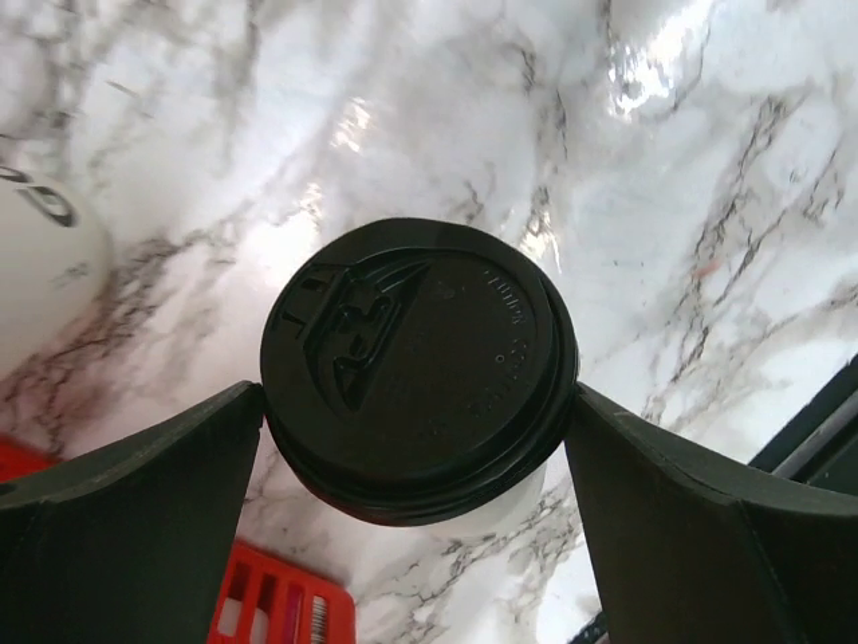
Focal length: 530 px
the black lid lateral position vs fingertips: right by 4 millimetres
